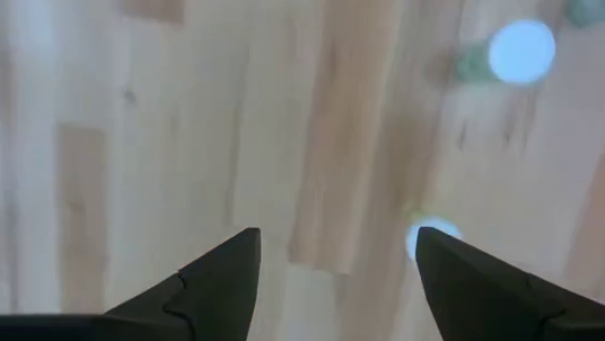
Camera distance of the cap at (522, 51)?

15.3 centimeters

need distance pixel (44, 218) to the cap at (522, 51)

32.0 centimeters

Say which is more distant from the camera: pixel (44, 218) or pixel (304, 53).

pixel (44, 218)

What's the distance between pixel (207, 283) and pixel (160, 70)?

20.3 centimeters

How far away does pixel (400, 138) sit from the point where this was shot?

22.7 centimeters

